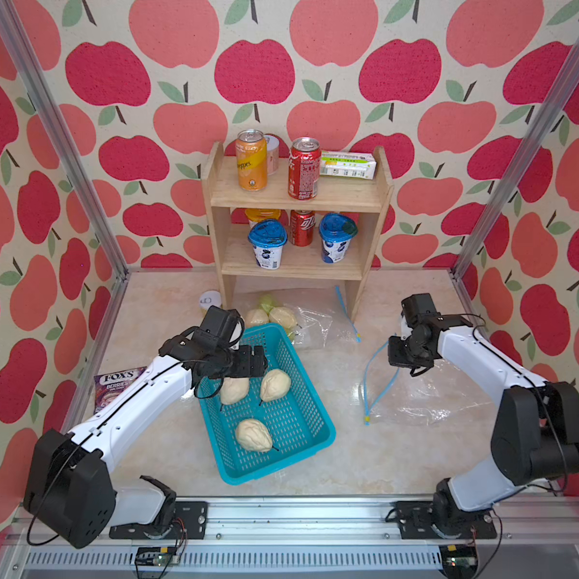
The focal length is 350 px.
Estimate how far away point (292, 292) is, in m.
1.18
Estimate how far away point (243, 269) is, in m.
0.94
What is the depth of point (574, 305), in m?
0.78
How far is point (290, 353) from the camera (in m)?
0.91
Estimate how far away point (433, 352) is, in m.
0.67
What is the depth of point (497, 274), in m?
1.05
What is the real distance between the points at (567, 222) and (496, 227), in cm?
28.1
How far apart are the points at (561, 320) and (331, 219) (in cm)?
57.5
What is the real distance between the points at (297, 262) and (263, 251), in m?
0.12
